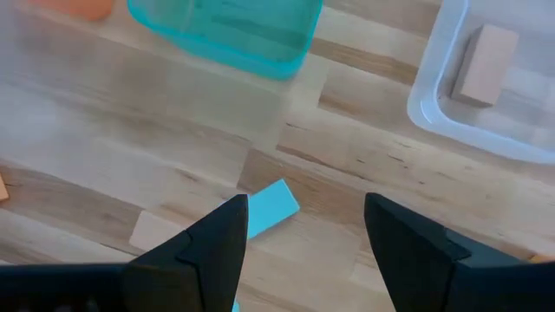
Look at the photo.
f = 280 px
> Would a block dropped immediately to the image-left of the tan block at (486, 60) crowd the space between the tan block at (486, 60) and the teal block at (264, 209)? Format: JSON
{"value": "yes"}
> Pushing it away from the image centre, which direction does the tan block at (486, 60) go: left or right? Format: JSON
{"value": "right"}
